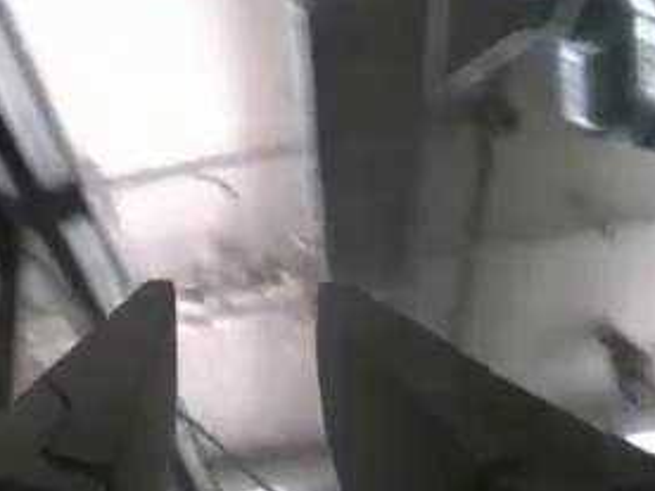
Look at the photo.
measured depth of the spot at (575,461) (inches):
2.7
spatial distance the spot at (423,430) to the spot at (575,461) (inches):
0.5
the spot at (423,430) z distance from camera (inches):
2.9
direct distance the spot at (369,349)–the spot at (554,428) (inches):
0.8
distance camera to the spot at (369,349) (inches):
3.4
